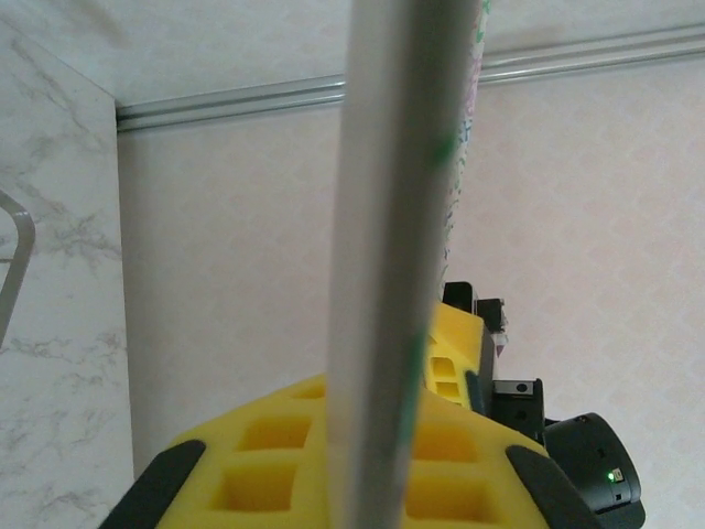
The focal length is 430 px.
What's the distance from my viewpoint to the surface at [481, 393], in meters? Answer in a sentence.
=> The surface at [481, 393] lies at roughly 0.197 m from the camera.
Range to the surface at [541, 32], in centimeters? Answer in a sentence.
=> The camera is separated from the surface at [541, 32] by 55.9 cm.
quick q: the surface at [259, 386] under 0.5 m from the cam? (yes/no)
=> no
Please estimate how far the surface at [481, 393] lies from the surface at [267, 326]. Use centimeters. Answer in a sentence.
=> The distance from the surface at [481, 393] to the surface at [267, 326] is 47.8 cm.
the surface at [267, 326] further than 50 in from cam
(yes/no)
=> no
